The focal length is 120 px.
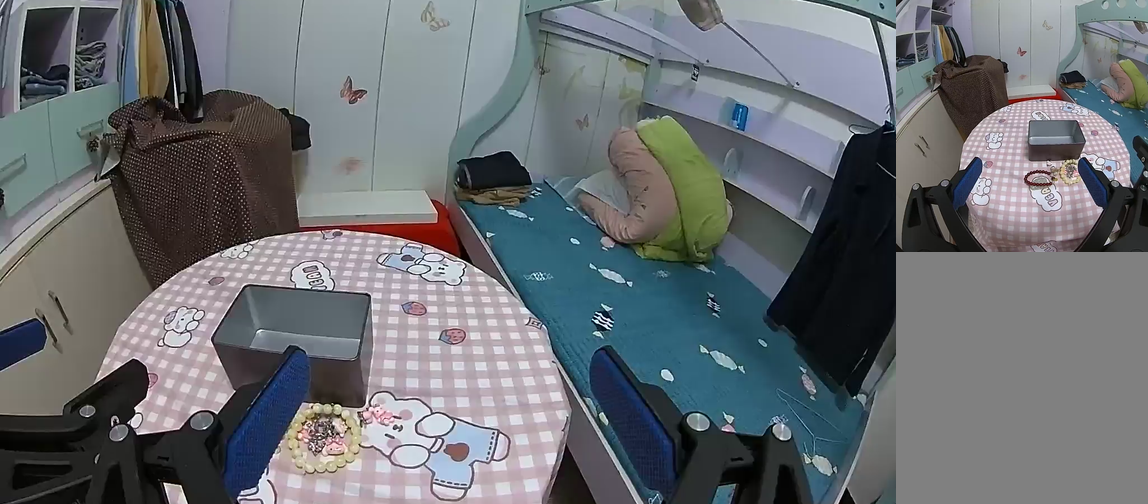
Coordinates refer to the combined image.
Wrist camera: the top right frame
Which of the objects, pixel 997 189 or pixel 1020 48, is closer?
pixel 997 189

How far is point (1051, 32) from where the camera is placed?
1146mm

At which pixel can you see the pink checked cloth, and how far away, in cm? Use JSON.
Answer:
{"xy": [1010, 213], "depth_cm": 20.3}

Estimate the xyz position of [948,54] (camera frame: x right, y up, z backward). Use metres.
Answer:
(-0.725, 0.687, -0.836)

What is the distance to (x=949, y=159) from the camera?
87.6cm

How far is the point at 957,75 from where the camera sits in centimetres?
75.3

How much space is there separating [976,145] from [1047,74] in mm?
1485

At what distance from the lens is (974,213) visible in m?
0.199

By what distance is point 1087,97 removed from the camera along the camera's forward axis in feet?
3.872

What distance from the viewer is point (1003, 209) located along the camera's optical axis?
21.1cm

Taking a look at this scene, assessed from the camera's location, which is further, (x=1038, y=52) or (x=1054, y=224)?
(x=1038, y=52)

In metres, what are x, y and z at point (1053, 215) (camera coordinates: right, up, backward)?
(0.062, -0.189, -0.190)

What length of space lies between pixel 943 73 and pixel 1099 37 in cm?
203.8

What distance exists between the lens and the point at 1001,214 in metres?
0.202

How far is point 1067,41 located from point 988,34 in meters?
1.026

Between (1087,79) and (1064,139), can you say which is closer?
(1064,139)

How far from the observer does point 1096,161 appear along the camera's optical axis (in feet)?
0.917

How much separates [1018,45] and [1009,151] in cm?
141.7

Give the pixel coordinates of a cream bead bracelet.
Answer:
(1069, 172)

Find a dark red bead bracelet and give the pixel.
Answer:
(1037, 177)

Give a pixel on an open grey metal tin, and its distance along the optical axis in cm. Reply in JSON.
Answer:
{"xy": [1056, 140], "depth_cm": 36.2}
